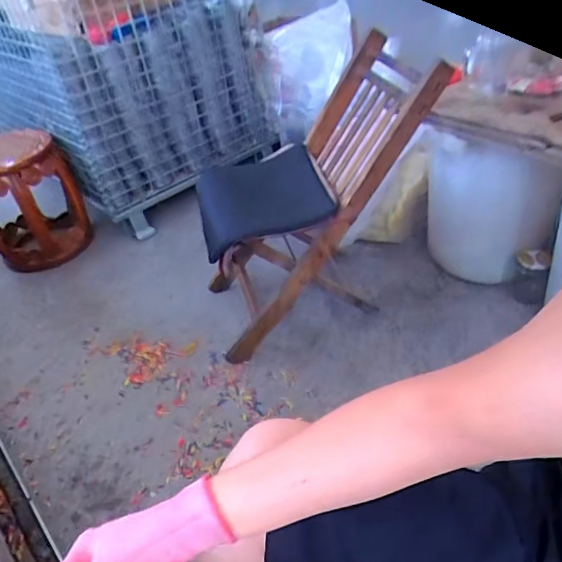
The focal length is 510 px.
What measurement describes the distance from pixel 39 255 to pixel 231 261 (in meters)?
0.825

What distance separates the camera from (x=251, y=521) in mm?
391

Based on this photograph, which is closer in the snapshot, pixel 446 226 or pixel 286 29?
pixel 446 226

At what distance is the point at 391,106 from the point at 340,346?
0.589 metres

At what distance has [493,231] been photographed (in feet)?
3.961

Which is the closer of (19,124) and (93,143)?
(93,143)

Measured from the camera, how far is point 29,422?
3.977ft

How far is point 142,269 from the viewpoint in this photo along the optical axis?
1619mm

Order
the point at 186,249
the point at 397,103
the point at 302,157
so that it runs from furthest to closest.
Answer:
the point at 186,249 > the point at 302,157 > the point at 397,103

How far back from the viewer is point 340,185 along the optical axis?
4.047 feet

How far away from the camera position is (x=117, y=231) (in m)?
1.773

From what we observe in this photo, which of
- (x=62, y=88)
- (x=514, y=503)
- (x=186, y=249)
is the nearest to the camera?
(x=514, y=503)

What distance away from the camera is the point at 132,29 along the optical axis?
1486 mm

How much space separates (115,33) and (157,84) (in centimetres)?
17.5

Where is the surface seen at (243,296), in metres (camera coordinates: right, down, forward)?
(-0.100, 0.042, 1.378)

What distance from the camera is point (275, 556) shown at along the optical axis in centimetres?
46.6

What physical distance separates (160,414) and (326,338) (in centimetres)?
45.9

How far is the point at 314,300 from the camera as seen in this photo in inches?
56.00

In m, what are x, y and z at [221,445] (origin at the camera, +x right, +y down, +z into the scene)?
(-0.130, 0.360, 1.121)

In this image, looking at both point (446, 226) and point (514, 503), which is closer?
point (514, 503)

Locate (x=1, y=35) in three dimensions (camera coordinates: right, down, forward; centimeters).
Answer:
(-84.8, -74.4, 155.2)

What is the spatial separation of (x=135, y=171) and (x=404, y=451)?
1.453 metres

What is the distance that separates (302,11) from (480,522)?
1.839m
